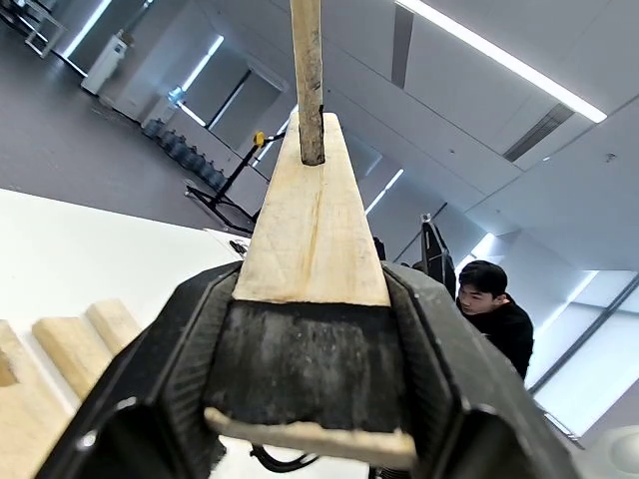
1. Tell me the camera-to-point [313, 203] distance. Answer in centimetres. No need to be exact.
10 cm
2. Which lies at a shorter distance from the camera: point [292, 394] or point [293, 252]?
Point [292, 394]
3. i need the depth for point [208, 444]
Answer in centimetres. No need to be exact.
6 cm
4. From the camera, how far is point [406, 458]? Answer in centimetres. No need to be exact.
6 cm
